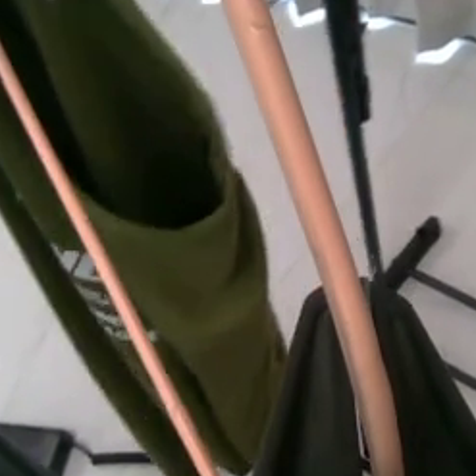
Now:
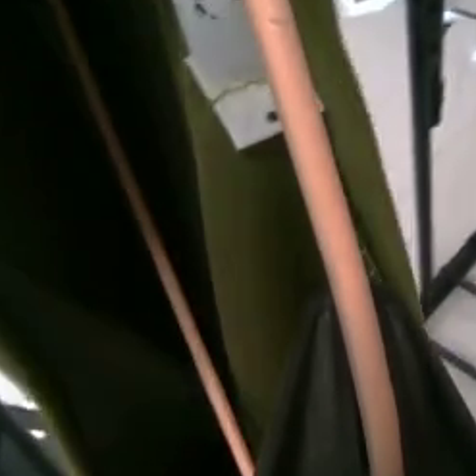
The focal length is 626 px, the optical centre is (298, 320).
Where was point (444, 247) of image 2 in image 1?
[391, 240]
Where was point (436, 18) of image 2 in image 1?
[353, 16]
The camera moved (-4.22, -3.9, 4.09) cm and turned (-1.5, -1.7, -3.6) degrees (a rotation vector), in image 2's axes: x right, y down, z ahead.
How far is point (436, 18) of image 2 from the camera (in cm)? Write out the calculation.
In image 1: (353, 16)
Lens distortion: small
Without the rotation = (353, 16) rotated by (1.5, 1.7, 3.6) degrees = (392, -1)
Parallax in x = 392 - 436 = -44 px
Pixels from centre = 392 - 298 = 94 px
Depth = (focal length * move right - pixels from centre * move ahead) / parallax = (626 * (-4.22) - 94 * 4.09) / (-44) = (-2641.72 - 384.46) / (-44) = -3026.18 / (-44) = 68.8 cm
